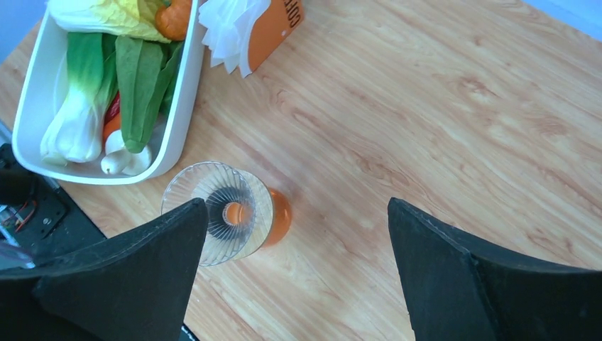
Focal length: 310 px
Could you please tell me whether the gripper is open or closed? It is open.
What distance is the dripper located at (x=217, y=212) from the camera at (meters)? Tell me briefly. Maybe 0.343 meters.
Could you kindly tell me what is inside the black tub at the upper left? The tub is actually white, and it holds vegetables.
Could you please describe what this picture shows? Two dark gripper fingers are held over a wood-grain table with a clear ribbed cone-like item with an orange part, a white tub of vegetables, and an orange holder of white papers.
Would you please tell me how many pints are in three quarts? Six pints
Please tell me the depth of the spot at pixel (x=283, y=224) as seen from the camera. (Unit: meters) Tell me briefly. Maybe 0.445 meters.
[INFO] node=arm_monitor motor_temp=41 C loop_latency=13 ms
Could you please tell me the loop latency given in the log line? 13 ms
